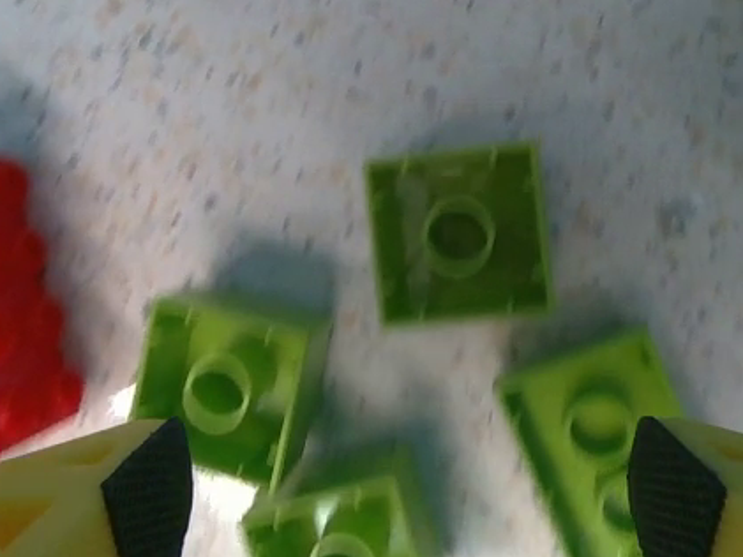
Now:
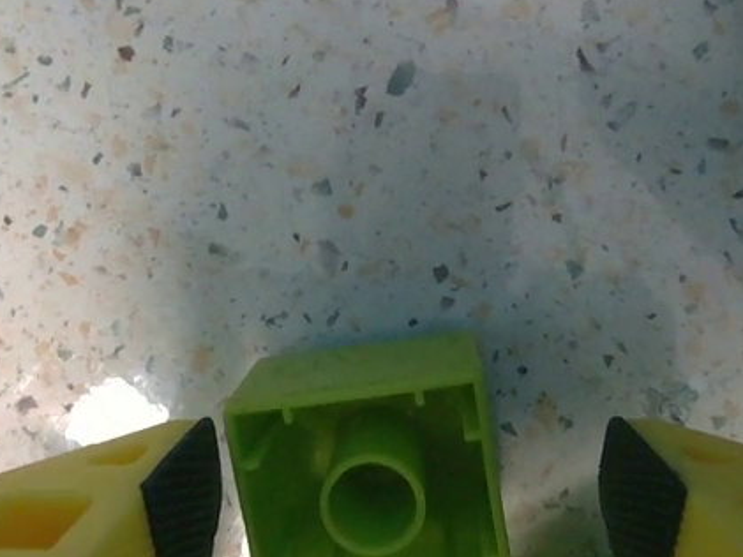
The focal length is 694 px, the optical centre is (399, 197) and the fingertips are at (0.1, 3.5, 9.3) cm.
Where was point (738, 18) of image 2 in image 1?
out of view
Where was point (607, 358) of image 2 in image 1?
[630, 180]
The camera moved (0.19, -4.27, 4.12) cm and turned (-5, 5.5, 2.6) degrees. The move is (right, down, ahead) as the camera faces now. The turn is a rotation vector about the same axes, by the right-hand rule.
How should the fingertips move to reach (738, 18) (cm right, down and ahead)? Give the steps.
Same point in image 1: out of view, so can't triangulate
Depth ~ 9.9 cm
Right of the camera = (x - centre x) * depth / focal length = (738 - 399) * 9.9 / 694 = 4.8 cm
Down from the camera = (y - centre y) * depth / focal length = (18 - 197) * 9.9 / 694 = -2.6 cm
Offset = (right, down, depth) - fingertips = (4.8, -2.6, 9.9) - (0.1, 3.5, 9.3) = (4.7, -6.1, 0.6) cm
Would the fingertips close on that exact spot? no
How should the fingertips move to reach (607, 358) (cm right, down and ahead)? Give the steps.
Same point in image 1: (630, 180)
Lens distortion: small
With the camera's turn undone = (630, 180) rotated by (5, -5.5, -2.6) degrees = (557, 112)
Shift in y = 112 - 358 = -246 px
Pixels from centre = 112 - 197 = -85 px
Depth = (focal length * move down - pixels from centre * move ahead) / shift = (694 * (-4.27) - (-85) * 4.12) / (-246) = (-2963.38 - (-350.2)) / (-246) = -2613.18 / (-246) = 10.6 cm
Right of the camera = (x - centre x) * depth / focal length = (607 - 399) * 10.6 / 694 = 3.2 cm
Down from the camera = (y - centre y) * depth / focal length = (358 - 197) * 10.6 / 694 = 2.5 cm
Offset = (right, down, depth) - fingertips = (3.2, 2.5, 10.6) - (0.1, 3.5, 9.3) = (3.1, -1.0, 1.3) cm
Would the fingertips close on that exact spot? no
